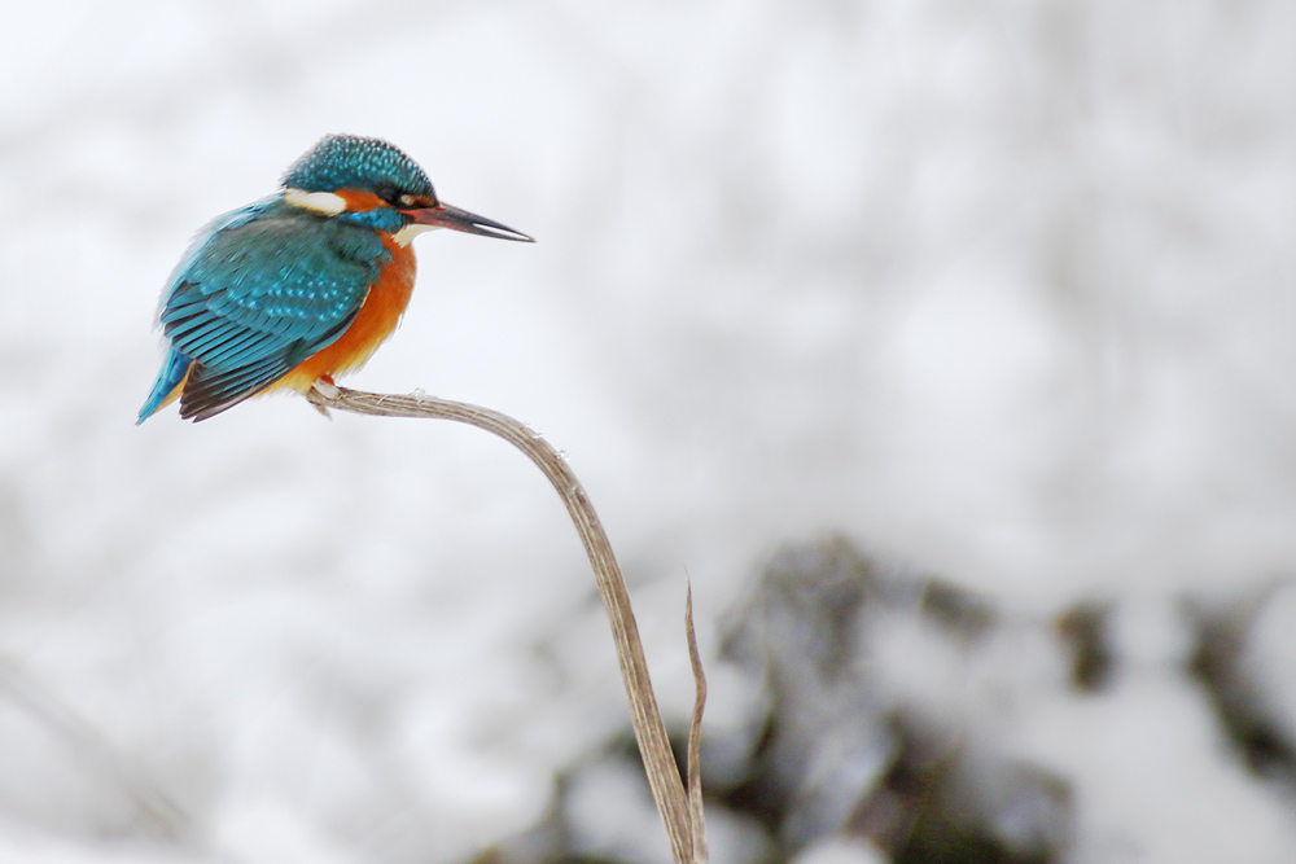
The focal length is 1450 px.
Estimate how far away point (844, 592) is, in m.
0.559
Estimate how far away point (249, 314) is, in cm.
43.1
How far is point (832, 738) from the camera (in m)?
0.538
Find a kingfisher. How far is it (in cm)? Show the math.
Location: (300, 279)
Opposite edges: (136, 422), (424, 178)
Size in the image = sqrt((424 - 136)^2 + (422 - 178)^2) = 377 px
True size: about 11.5 cm
Depth = focal length * true size / size in the image = 1450 * 11.5 / 377 = 44.2 cm
